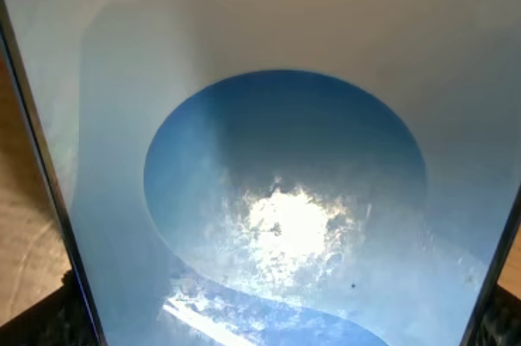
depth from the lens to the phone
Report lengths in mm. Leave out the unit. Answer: 68
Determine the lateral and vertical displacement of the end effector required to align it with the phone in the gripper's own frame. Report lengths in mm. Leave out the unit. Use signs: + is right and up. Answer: (3, 55)
